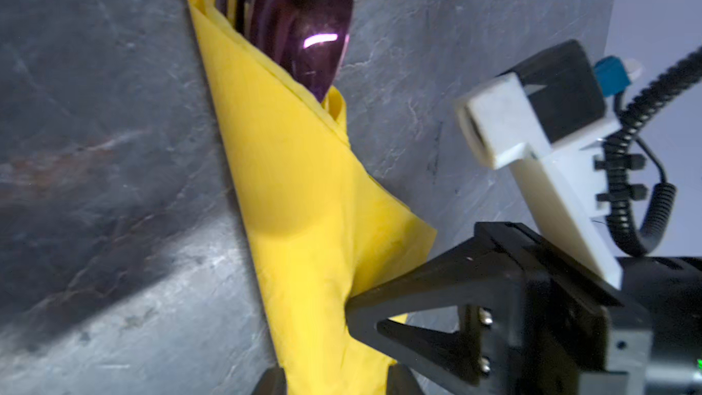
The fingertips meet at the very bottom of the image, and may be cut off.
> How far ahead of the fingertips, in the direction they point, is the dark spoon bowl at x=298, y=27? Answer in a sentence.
Projected onto the approach axis, the distance from the fingertips to the dark spoon bowl at x=298, y=27 comes to 1.9 in.
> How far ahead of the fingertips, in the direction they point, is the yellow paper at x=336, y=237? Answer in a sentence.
Projected onto the approach axis, the distance from the fingertips to the yellow paper at x=336, y=237 comes to 2.3 in.
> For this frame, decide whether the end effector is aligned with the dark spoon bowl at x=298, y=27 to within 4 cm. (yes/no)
No.
